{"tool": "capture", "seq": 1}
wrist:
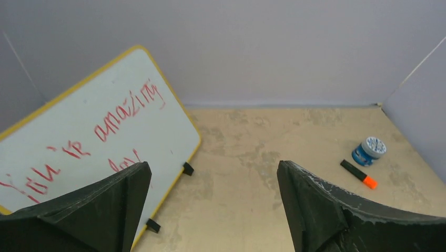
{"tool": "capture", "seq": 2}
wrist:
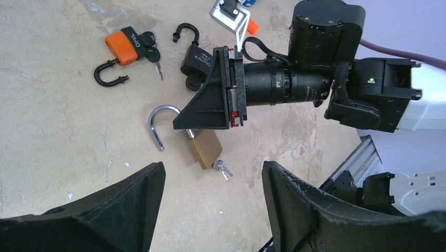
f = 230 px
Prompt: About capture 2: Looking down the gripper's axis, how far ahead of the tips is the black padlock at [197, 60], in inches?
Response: 10.1 inches.

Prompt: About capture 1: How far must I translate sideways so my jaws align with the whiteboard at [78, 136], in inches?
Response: It comes to 8.9 inches left.

